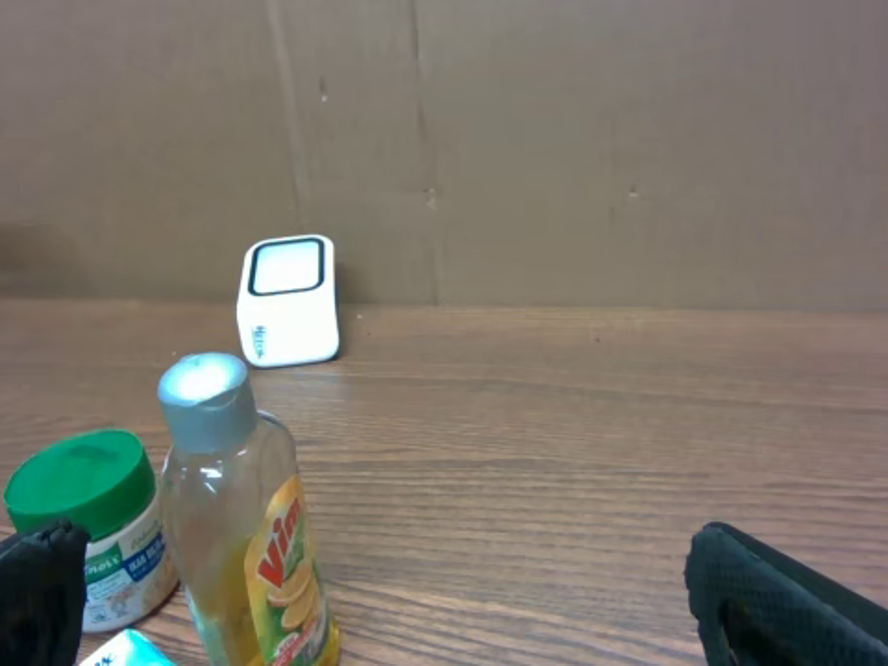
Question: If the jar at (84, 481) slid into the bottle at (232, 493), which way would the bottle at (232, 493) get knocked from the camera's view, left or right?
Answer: Right

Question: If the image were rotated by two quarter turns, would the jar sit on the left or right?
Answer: Right

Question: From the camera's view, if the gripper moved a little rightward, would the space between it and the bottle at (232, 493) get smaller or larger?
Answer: Larger

